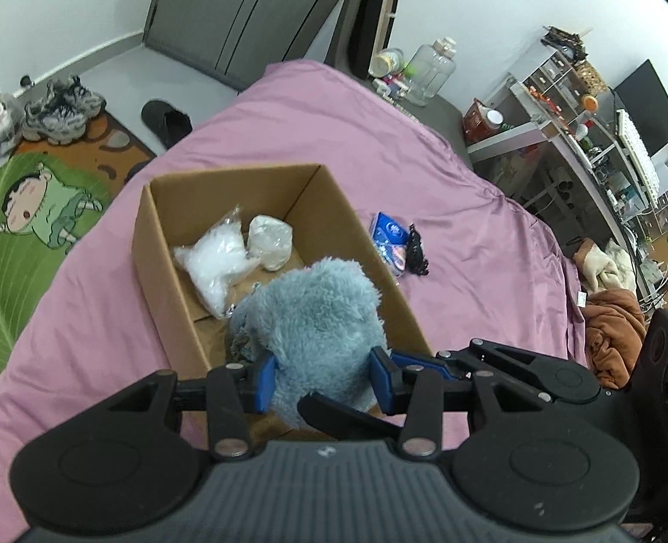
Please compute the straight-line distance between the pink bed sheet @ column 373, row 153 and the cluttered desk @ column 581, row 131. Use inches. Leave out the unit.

35.2

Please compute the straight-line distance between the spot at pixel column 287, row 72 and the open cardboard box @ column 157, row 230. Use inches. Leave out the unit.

18.4

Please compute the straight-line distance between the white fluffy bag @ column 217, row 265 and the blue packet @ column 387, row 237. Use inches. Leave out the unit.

8.7

